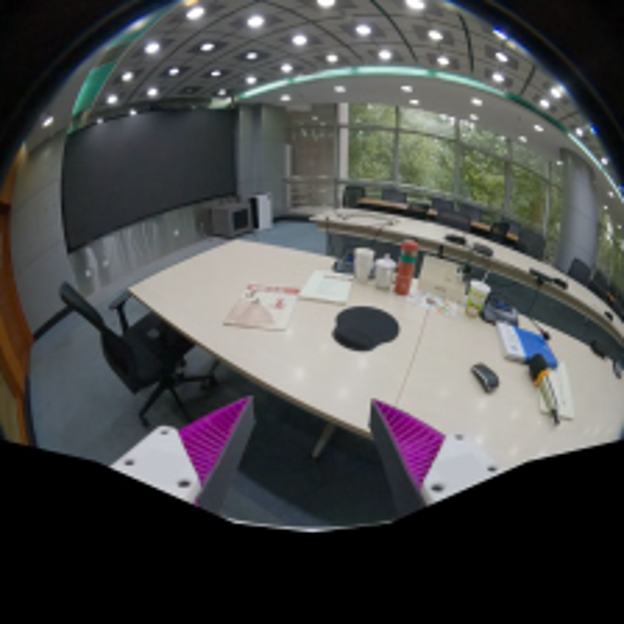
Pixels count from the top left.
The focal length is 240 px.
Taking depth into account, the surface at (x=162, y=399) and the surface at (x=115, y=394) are 46 centimeters apart.
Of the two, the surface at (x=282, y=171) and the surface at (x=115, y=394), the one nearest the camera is the surface at (x=115, y=394).
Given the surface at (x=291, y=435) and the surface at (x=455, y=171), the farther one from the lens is the surface at (x=455, y=171).
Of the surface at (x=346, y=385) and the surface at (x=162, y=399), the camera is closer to the surface at (x=346, y=385).
